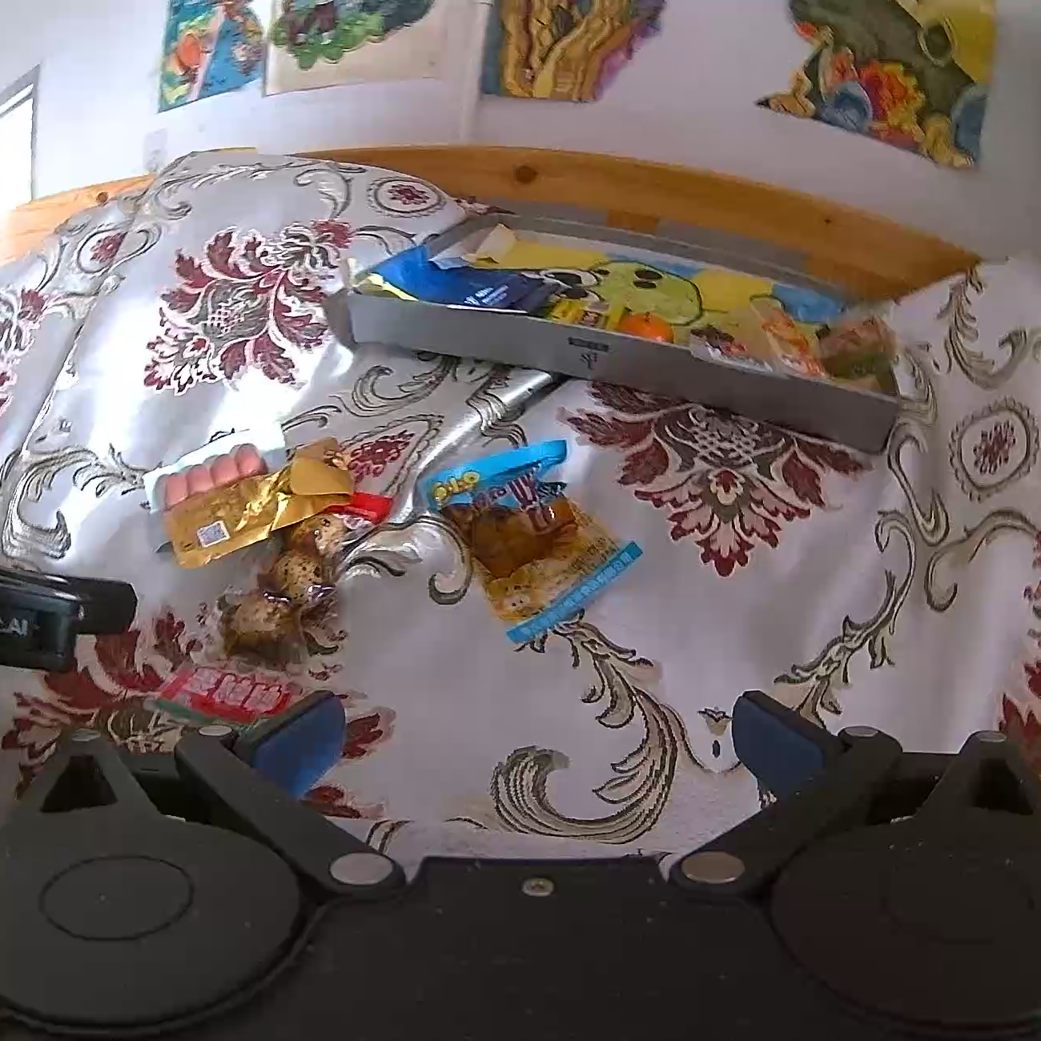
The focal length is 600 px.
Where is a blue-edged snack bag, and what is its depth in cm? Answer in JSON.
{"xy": [532, 536], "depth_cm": 27.2}
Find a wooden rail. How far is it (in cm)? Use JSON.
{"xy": [612, 181], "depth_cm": 47.8}
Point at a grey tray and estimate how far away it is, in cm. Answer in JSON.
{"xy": [612, 352], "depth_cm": 32.3}
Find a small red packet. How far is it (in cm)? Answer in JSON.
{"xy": [227, 693], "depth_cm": 21.7}
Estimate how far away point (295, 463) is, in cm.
27.5
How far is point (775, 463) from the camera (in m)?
0.289
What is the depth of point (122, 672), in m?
0.207
